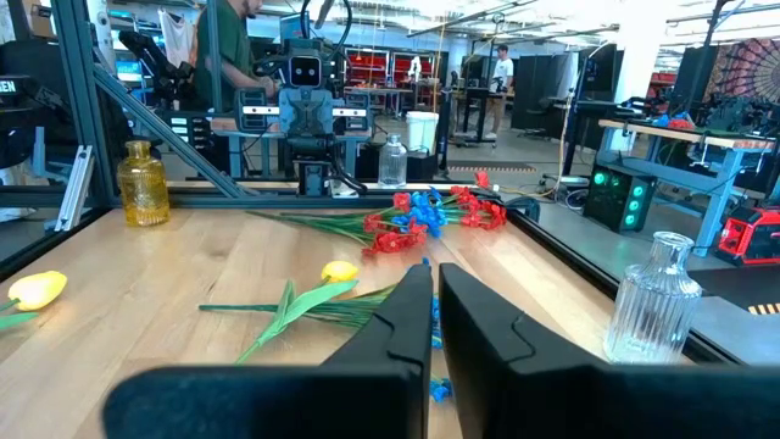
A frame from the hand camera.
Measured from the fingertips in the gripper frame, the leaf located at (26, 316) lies 0.354 m left, 0.163 m down and 0.218 m forward.
